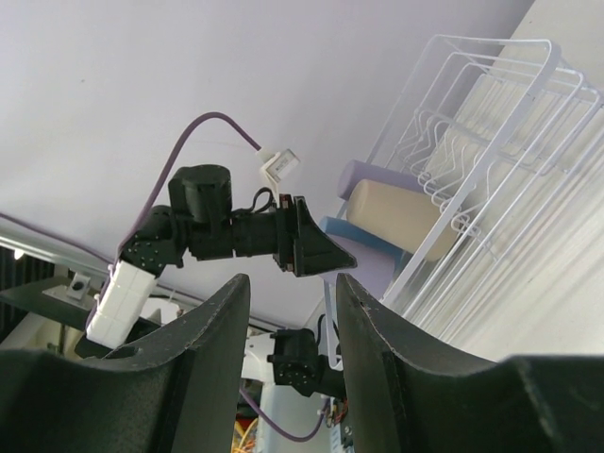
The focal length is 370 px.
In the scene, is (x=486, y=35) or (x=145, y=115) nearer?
(x=486, y=35)

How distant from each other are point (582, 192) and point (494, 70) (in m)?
0.31

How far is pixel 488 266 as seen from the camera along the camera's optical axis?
1.407 ft

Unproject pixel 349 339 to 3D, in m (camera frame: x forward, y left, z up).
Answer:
(0.112, -0.014, -0.033)

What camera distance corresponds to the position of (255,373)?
0.59 meters

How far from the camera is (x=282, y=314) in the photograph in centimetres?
98.3

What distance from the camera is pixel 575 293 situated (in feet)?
1.04

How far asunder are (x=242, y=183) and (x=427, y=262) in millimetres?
416

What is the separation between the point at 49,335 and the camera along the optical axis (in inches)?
159.13

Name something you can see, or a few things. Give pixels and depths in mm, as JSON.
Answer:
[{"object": "rack", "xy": [491, 123], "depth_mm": 525}]

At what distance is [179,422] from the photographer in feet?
0.20

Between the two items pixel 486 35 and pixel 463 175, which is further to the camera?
pixel 486 35

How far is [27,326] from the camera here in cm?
390.7

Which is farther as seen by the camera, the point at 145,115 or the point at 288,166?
the point at 145,115

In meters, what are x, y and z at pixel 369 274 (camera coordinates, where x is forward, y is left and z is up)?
(0.538, -0.098, -0.065)

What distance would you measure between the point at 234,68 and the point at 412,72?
31.6 centimetres

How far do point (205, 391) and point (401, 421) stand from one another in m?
0.04

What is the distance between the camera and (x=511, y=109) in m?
0.49
